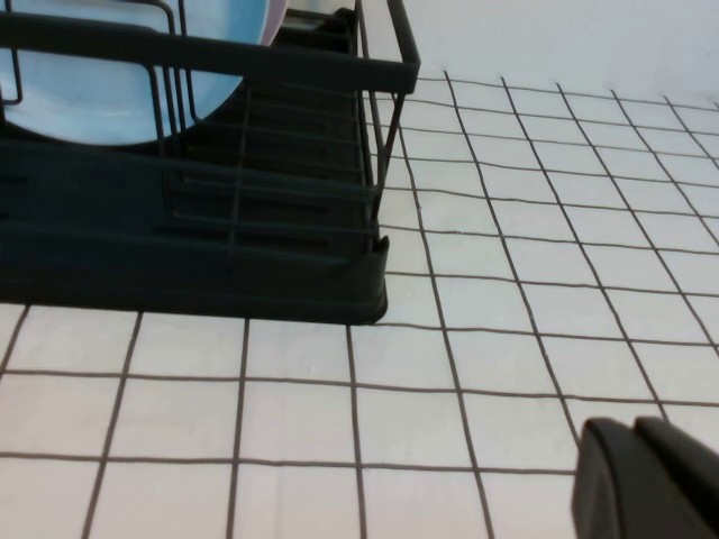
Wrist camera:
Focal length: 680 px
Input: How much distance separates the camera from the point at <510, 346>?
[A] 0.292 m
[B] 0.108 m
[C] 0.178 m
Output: A
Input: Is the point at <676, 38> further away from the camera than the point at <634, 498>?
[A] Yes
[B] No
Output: A
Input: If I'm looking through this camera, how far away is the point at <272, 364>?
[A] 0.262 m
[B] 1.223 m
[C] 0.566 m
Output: A
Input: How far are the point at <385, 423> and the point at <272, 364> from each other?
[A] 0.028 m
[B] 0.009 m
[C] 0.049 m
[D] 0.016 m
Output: C
